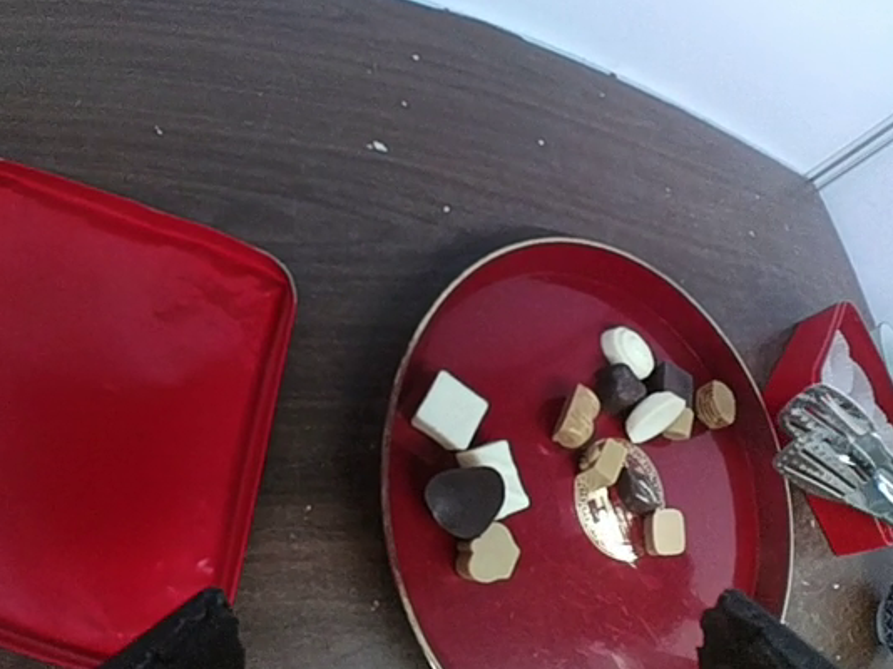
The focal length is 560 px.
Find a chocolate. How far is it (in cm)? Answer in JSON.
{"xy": [464, 497], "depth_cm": 22.8}
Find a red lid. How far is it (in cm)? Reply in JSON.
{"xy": [104, 337], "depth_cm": 19.8}
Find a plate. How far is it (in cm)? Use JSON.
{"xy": [591, 634], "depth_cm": 25.4}
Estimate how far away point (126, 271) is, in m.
0.212
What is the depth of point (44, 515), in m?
0.161
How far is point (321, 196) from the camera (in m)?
0.281
